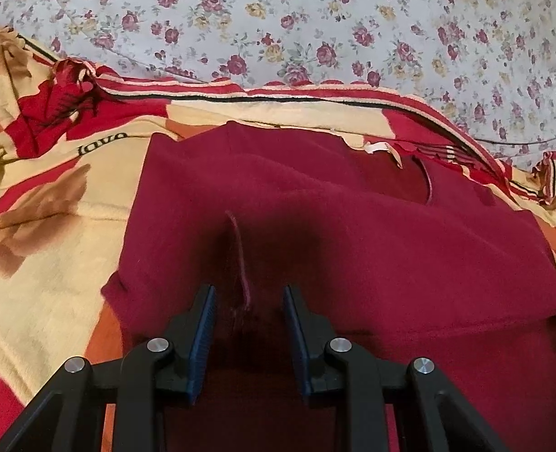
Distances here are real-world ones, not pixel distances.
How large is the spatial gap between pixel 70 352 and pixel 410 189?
0.954ft

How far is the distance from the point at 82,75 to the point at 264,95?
0.779 feet

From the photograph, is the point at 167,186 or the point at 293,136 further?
the point at 293,136

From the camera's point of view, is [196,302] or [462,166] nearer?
[196,302]

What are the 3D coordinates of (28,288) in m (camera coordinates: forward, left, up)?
(0.116, 0.149, -0.039)

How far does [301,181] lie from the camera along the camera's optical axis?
177 mm

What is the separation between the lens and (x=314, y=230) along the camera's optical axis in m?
0.150

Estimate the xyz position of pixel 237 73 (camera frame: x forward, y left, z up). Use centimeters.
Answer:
(30.1, 4.5, 18.4)

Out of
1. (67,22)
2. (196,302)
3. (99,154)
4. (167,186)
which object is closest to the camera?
(196,302)

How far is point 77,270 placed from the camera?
0.136 meters

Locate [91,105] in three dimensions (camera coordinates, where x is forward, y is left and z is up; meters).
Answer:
(0.259, 0.220, 0.145)

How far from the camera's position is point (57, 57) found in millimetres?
251

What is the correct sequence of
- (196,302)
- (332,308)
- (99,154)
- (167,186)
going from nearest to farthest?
(196,302), (332,308), (167,186), (99,154)

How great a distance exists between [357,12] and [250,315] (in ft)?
1.200

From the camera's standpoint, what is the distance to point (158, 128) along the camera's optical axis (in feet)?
0.815

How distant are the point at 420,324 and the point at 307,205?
0.092m

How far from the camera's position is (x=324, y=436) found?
93mm

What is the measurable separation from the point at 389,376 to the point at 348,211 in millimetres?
107

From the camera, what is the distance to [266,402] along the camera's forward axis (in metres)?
0.103

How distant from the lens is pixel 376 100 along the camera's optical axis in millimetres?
318

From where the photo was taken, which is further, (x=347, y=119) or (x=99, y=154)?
(x=347, y=119)

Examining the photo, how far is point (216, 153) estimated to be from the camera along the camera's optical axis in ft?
0.641

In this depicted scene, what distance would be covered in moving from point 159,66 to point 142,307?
0.996ft
